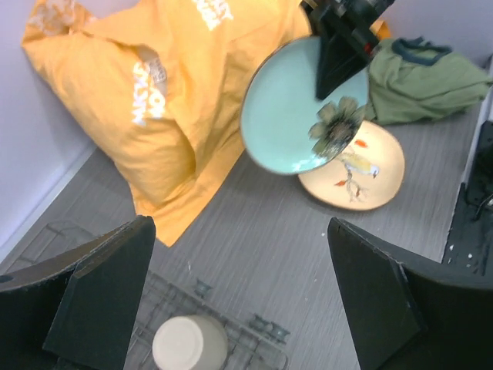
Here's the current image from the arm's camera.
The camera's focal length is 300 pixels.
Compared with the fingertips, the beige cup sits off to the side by 63 mm left.
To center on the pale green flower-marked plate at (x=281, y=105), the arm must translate right.
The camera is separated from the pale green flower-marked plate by 424 mm.
